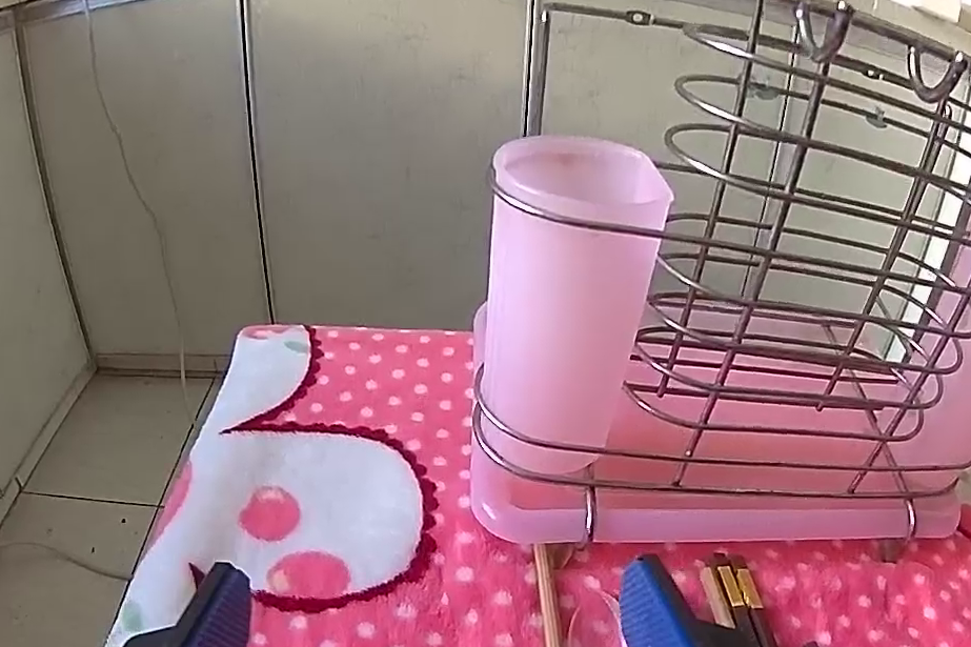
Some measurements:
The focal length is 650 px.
### Tell me the distance from the viewpoint to the wooden stick at 541,558. Round it.
27 centimeters

### Not the length, the width: how wide is the pink cup at 565,296? Round it.
6 centimeters

